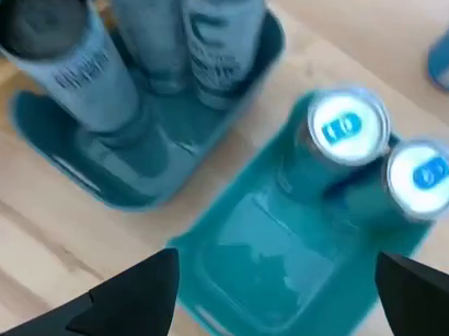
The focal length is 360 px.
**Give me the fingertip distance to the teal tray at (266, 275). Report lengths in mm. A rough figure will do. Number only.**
230

